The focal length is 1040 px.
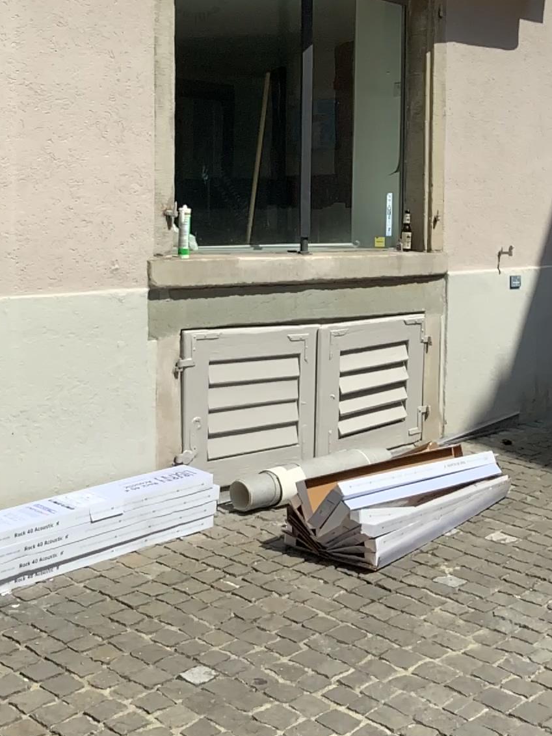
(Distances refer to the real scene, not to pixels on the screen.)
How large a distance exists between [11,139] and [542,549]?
2646 mm

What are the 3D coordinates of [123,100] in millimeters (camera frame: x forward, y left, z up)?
(4184, 624, 1088)

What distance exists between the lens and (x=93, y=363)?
4266 mm

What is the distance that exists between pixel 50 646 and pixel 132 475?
1152mm

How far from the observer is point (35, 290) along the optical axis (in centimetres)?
403

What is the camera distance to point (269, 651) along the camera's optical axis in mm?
3362

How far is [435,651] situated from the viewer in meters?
3.39

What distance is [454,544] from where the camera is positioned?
171 inches

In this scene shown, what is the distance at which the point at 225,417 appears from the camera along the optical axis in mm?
4886

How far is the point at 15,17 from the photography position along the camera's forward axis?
382 cm

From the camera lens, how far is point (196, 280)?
4629 mm

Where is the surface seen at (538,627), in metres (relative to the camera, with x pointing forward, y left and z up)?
(3.58, -0.88, -0.87)

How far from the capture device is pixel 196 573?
399 centimetres

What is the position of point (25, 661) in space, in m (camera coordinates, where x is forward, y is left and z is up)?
(3.26, 0.75, -0.87)
